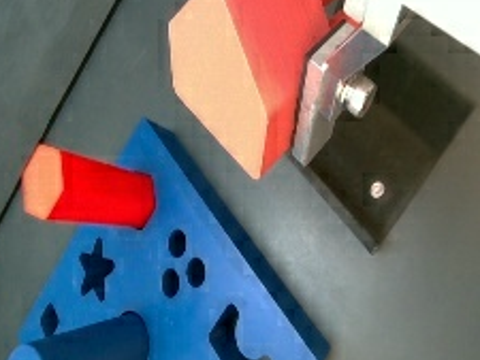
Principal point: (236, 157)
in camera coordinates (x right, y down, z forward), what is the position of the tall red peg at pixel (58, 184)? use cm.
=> (-11.9, 1.3, 22.1)
